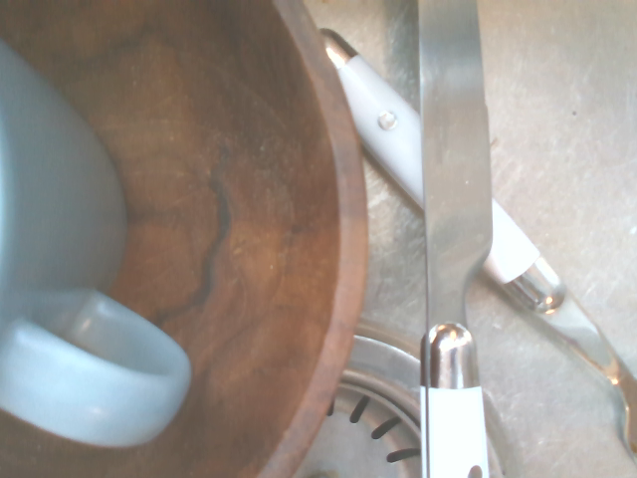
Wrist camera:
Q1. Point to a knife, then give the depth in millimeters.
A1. <452, 188>, 163 millimetres

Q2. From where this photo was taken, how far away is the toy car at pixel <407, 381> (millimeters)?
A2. not in frame

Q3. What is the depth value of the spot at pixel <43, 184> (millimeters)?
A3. 98 millimetres

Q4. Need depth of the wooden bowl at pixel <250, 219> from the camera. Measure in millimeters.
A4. 165 millimetres

